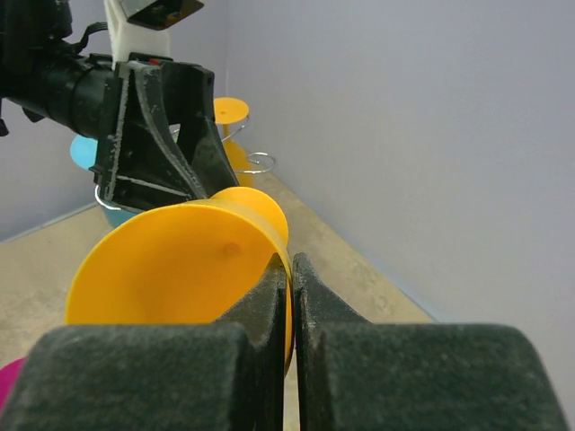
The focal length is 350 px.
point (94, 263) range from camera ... 125 mm.
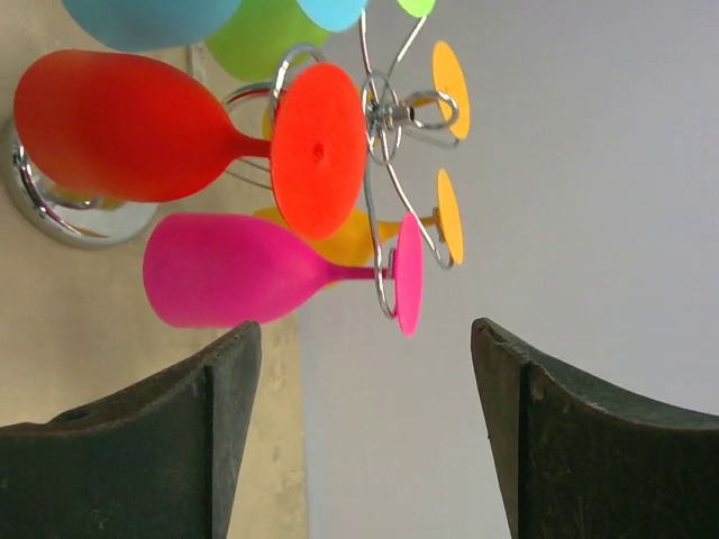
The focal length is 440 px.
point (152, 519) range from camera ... 75 mm.
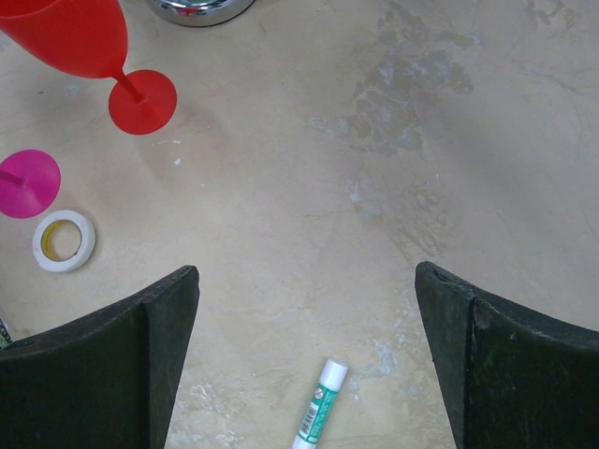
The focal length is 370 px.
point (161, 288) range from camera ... 117 mm.
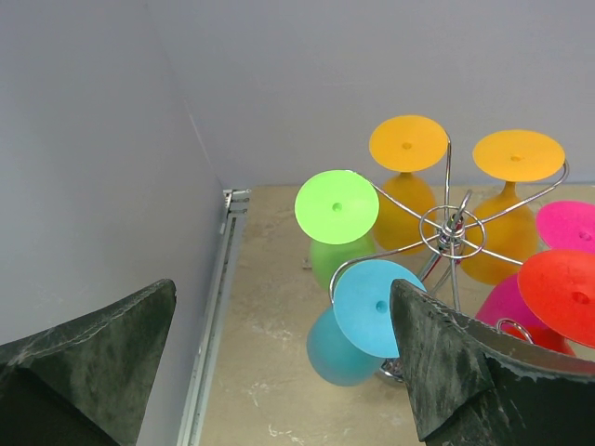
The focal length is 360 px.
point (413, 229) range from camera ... 429 mm.
